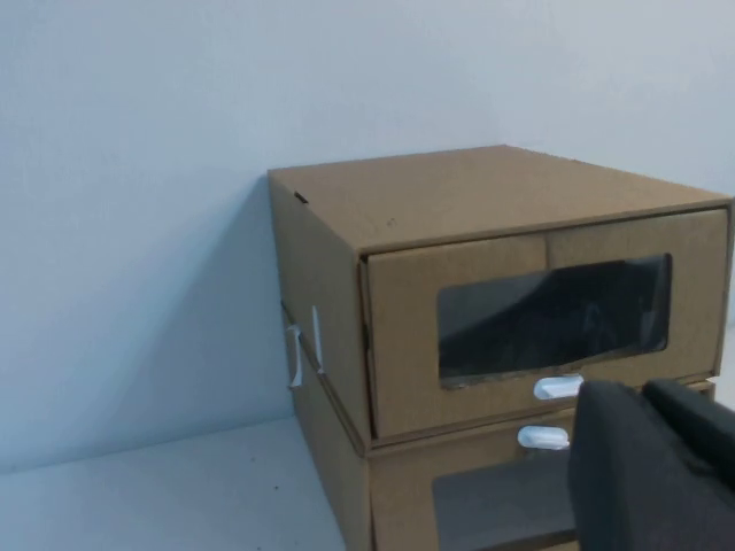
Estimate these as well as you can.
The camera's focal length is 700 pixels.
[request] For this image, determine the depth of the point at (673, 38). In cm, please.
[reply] 64.1 cm.
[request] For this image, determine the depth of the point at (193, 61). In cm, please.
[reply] 54.1 cm.
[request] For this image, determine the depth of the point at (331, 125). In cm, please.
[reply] 58.5 cm.
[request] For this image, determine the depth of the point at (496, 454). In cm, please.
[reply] 42.2 cm.
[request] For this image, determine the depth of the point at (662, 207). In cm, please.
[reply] 39.1 cm.
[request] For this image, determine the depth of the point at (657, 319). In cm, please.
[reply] 41.7 cm.
